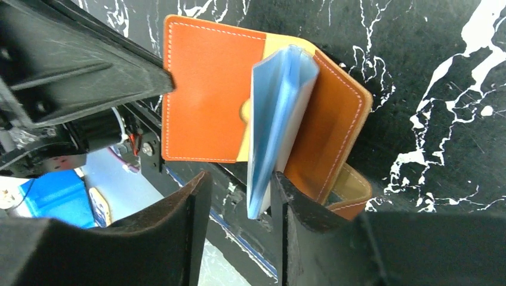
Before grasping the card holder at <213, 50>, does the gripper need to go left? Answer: yes
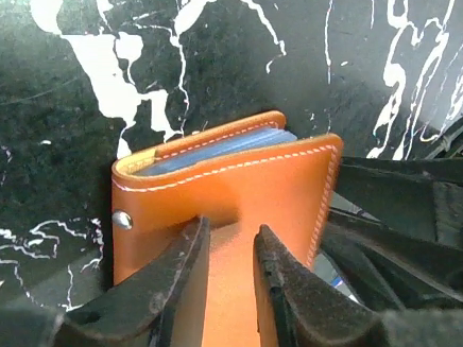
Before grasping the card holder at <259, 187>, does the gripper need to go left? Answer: no
